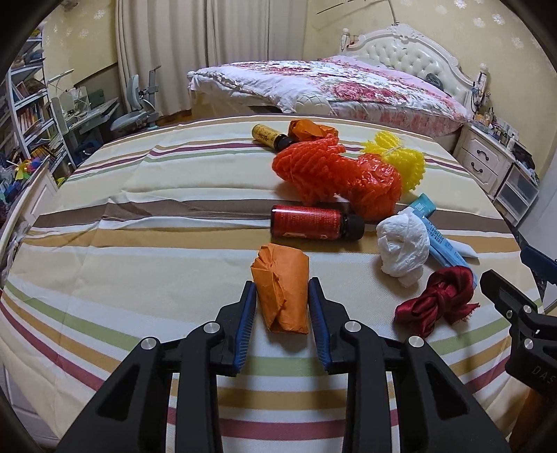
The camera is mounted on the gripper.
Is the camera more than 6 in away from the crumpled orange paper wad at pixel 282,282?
No

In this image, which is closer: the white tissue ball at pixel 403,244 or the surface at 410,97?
The white tissue ball at pixel 403,244.

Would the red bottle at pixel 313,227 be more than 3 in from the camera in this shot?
Yes

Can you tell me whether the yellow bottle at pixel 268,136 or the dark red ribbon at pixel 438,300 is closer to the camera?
Going with the dark red ribbon.

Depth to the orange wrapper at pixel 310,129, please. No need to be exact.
The depth is 8 in.

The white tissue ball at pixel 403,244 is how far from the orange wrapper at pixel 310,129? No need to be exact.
It's about 6 in.

